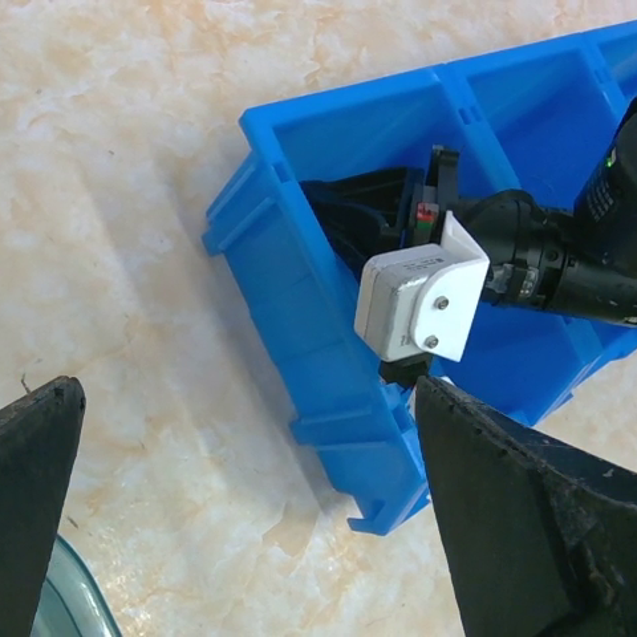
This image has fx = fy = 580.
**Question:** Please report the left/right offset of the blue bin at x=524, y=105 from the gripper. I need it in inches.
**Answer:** 8.7 in right

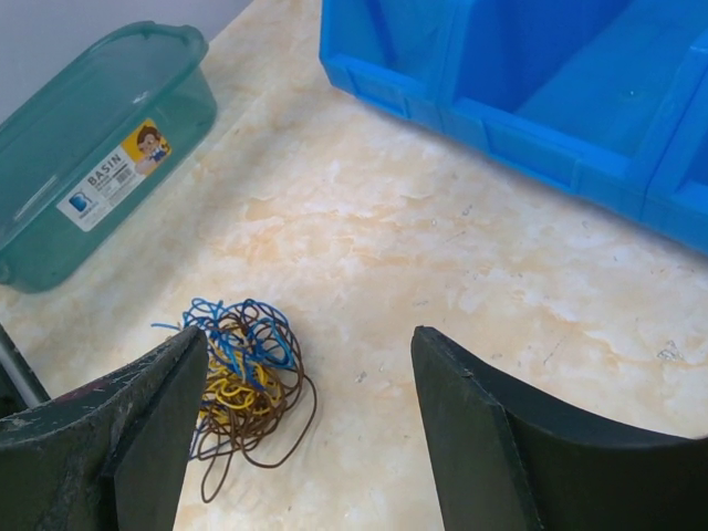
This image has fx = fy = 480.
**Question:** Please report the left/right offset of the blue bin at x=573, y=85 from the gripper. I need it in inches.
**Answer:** 8.0 in right

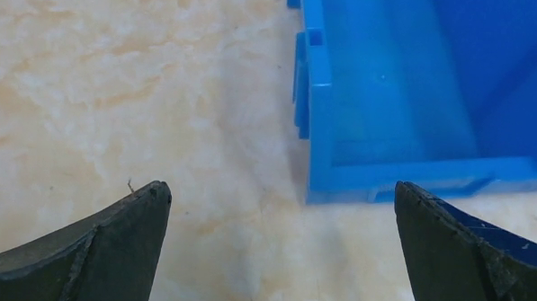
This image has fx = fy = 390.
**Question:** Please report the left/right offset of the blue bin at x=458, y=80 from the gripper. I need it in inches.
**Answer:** 5.8 in right

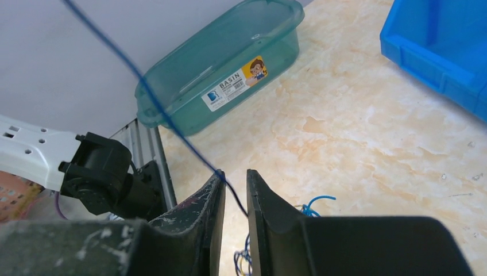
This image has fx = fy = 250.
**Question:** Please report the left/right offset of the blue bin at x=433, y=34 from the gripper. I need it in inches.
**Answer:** 10.5 in right

